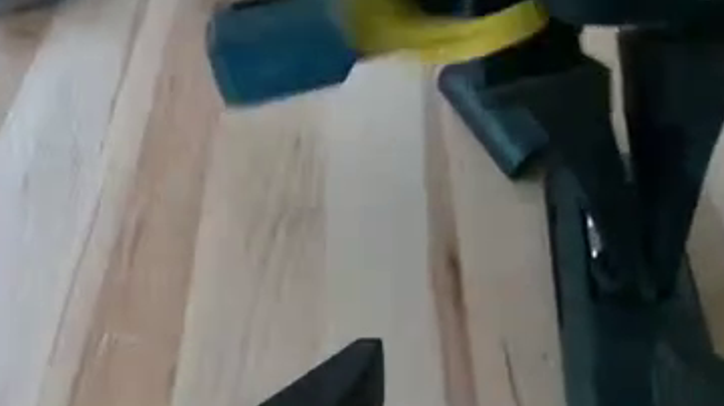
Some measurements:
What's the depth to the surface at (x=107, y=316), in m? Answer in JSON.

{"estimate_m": 0.212}

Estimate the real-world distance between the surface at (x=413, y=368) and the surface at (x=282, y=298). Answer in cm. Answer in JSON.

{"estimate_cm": 4.9}

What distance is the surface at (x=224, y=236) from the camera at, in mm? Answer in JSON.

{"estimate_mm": 228}

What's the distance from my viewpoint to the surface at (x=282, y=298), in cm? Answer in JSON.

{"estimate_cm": 20.7}

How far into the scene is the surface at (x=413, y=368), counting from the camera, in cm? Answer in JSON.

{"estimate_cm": 18.4}

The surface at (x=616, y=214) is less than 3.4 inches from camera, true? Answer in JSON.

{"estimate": false}

